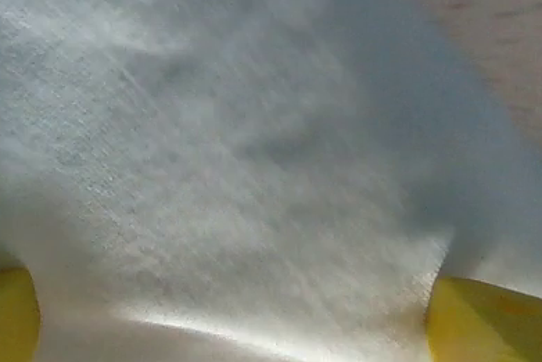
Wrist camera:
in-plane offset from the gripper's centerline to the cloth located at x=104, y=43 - left by 2 cm; up by 4 cm
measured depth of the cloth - 9 cm
